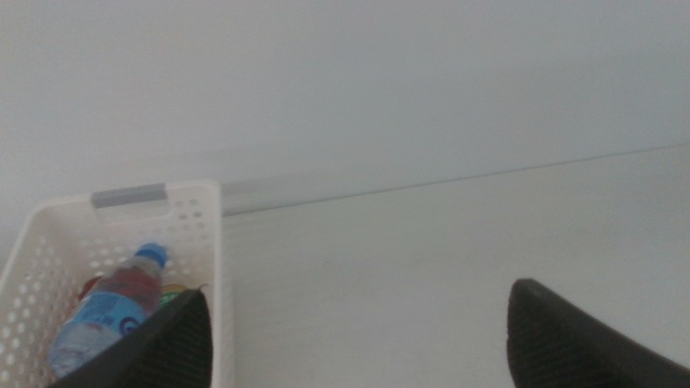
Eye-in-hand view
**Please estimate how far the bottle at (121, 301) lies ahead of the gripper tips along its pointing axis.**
27.0 centimetres

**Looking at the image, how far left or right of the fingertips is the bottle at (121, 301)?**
left: 20.2 centimetres

